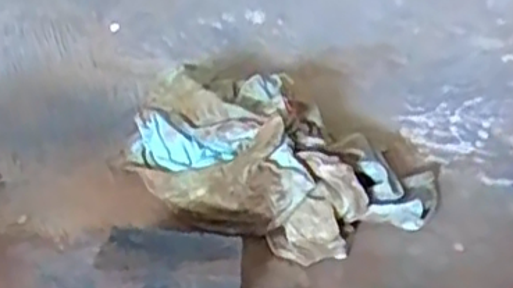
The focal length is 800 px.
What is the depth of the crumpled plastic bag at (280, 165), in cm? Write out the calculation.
Edges: (147, 95), (424, 224)
True size ≈ 29.8 cm
Size in pixels = √((424 - 147)² + (224 - 95)²) = 306 px
Depth = focal length × true size / size in pixels = 800 × 29.8 / 306 = 77.9 cm
